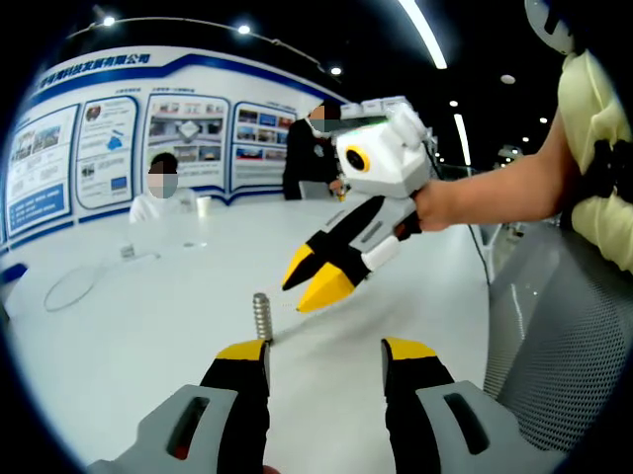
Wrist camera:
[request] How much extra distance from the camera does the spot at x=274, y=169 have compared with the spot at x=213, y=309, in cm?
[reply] The spot at x=274, y=169 is farther by 231.5 cm.
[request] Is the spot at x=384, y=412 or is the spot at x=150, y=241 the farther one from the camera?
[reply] Farther: the spot at x=150, y=241
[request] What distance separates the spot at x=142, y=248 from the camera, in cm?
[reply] Estimated at 40.3 cm.
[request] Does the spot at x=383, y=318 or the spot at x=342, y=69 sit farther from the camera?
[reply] The spot at x=342, y=69 is farther.
